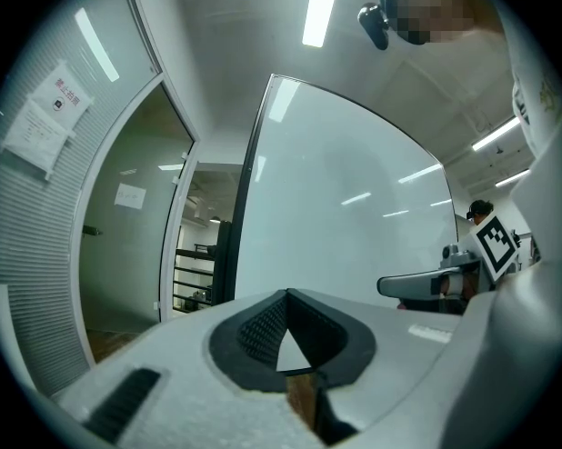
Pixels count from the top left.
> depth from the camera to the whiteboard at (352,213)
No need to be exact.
I'd estimate 303 mm.
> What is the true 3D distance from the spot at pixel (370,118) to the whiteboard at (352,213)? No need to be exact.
I get 446 mm.
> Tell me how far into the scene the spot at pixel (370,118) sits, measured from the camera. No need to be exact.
406 mm.
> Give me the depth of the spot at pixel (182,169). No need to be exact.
That's 1325 mm.
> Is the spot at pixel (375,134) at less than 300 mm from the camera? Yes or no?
no
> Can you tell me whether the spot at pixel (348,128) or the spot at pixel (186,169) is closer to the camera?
The spot at pixel (348,128) is nearer.
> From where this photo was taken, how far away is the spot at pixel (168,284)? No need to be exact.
Approximately 1163 mm.
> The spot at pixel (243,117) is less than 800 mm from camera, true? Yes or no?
no
